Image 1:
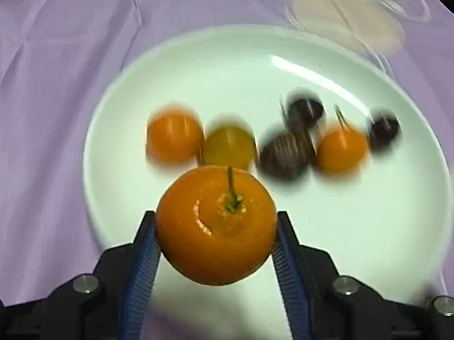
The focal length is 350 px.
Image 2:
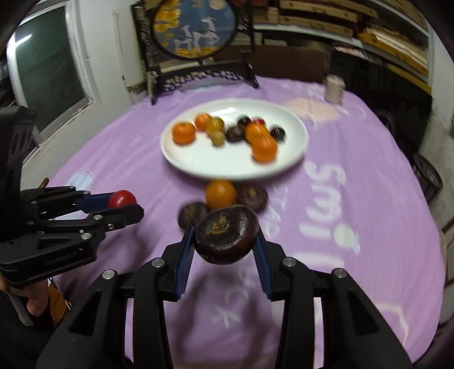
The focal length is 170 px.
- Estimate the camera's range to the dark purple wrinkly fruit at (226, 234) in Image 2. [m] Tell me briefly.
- I'd estimate 0.098m.
